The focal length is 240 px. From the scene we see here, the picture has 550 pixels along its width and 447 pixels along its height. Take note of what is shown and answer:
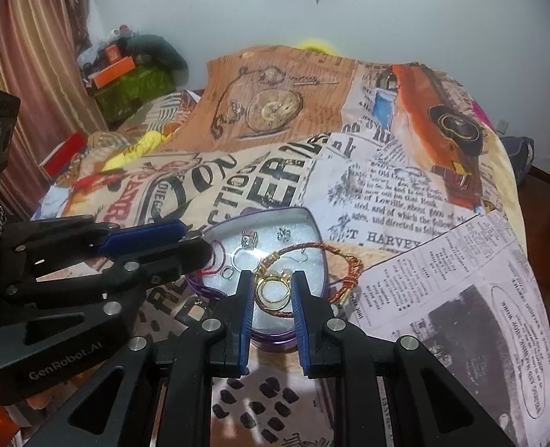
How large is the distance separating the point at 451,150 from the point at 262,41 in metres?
1.22

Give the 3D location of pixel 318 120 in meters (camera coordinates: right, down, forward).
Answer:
(0.079, -0.184, 0.399)

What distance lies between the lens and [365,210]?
20.3 centimetres

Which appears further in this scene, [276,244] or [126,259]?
[276,244]

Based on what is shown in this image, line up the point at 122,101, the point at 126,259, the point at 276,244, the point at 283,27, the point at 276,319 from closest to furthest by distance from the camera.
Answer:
the point at 126,259, the point at 276,319, the point at 276,244, the point at 283,27, the point at 122,101

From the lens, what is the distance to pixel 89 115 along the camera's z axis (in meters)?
1.23

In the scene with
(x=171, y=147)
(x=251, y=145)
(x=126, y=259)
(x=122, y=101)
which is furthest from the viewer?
(x=122, y=101)

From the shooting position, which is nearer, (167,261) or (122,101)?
(167,261)

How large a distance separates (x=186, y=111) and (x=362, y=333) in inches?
40.15

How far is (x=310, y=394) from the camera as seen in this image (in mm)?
116

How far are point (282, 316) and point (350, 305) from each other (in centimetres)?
5.4

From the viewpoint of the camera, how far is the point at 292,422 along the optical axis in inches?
4.13

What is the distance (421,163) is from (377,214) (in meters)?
0.26

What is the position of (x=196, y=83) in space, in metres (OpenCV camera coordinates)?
(-0.550, -0.990, 1.431)

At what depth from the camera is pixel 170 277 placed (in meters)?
0.11

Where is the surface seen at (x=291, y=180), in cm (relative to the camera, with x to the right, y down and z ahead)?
(1.6, -4.2, 23.3)

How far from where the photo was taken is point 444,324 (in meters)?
0.13

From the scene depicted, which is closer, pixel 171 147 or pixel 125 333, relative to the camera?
pixel 125 333

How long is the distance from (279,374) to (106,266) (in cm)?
20.4

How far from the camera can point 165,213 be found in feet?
0.86

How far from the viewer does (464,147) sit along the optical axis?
1.229ft

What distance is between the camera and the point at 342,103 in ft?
1.33

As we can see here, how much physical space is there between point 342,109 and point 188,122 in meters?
0.38
